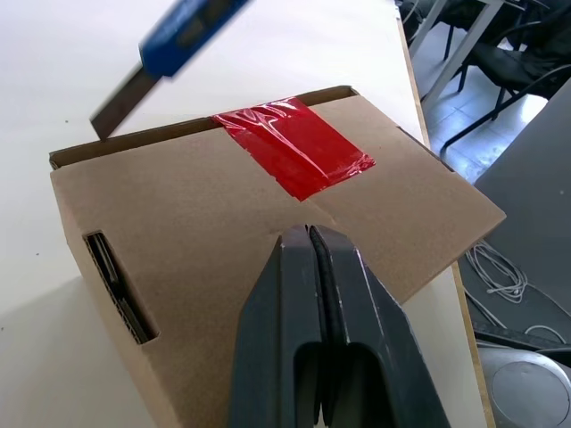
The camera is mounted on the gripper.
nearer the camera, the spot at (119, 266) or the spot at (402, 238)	spot at (119, 266)
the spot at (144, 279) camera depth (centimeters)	9
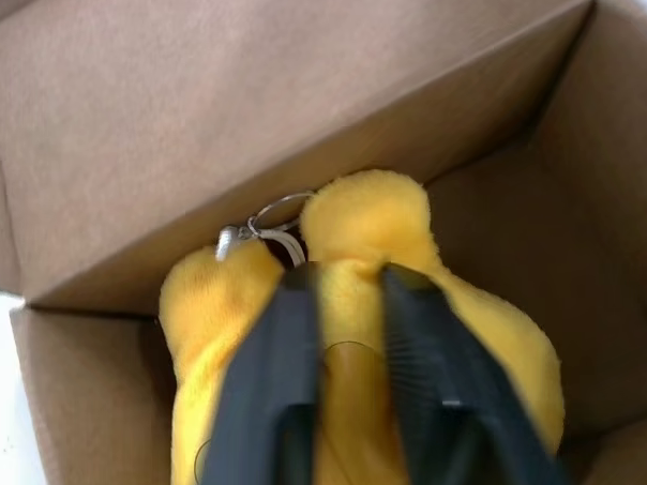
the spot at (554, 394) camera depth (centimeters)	9
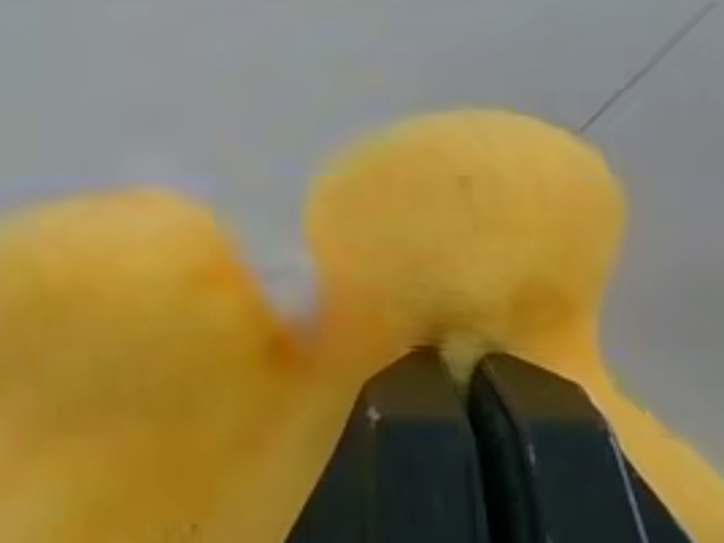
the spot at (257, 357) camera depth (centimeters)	11
